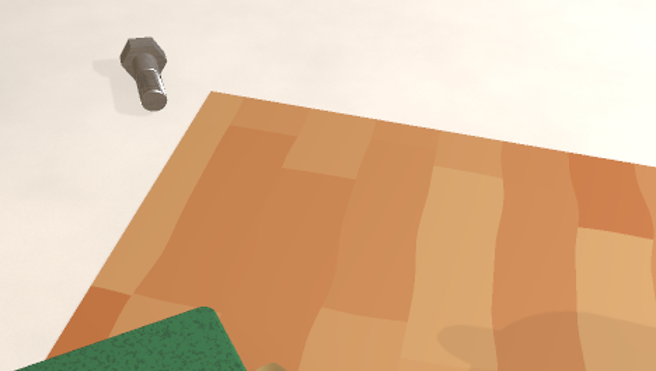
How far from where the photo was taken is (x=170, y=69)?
0.331 m

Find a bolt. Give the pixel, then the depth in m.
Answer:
(146,70), 0.305 m

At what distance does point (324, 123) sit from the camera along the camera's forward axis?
30.5 centimetres

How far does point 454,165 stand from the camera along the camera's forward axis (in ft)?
0.945

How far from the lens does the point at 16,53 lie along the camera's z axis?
333 millimetres

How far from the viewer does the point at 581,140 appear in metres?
0.307

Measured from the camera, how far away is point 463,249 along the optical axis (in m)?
0.252

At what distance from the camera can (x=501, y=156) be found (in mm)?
294

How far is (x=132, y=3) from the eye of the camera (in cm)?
37.4
